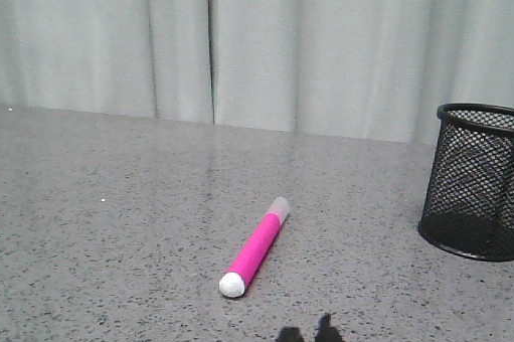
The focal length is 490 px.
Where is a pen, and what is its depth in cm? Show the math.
Position in the image: (254, 248)
Opposite edges: (245, 241), (265, 254)
Size in the image = sqrt((265 - 245)^2 + (254 - 241)^2) = 24 px
Real size ≈ 1.6 cm
Distance = focal length * real size / size in the image = 490 * 1.6 / 24 = 32.7 cm
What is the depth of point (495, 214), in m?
0.348
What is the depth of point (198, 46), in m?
0.601
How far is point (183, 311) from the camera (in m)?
0.271
